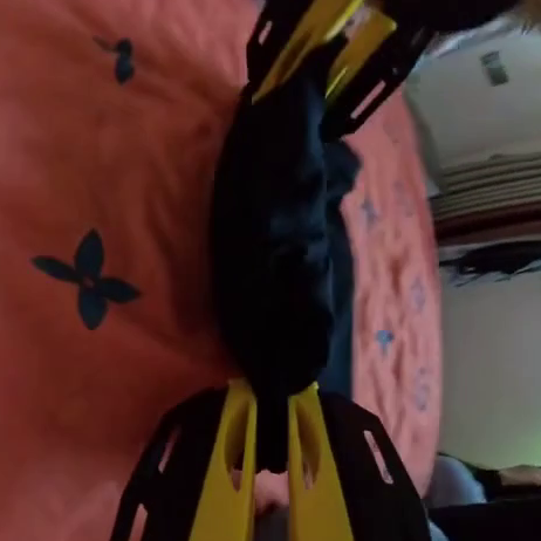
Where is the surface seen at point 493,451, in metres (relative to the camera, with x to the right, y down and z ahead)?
(1.084, 0.759, 1.184)

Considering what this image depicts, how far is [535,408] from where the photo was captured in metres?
1.161

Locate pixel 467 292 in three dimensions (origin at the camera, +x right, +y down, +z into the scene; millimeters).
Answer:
(1003, 51, 1537)

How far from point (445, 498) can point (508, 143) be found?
179.3 centimetres

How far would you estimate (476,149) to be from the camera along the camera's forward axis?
1.617m

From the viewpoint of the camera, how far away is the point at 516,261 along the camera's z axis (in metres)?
1.177

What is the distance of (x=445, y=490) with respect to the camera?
0.516m

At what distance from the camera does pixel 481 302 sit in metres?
1.484

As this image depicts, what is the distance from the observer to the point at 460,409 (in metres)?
1.357

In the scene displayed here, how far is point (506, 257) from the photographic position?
1.201m

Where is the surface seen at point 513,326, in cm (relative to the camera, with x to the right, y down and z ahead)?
(119.0, 18.3, 136.3)

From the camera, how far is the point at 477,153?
1.613m

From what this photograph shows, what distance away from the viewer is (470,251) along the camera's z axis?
4.352 feet
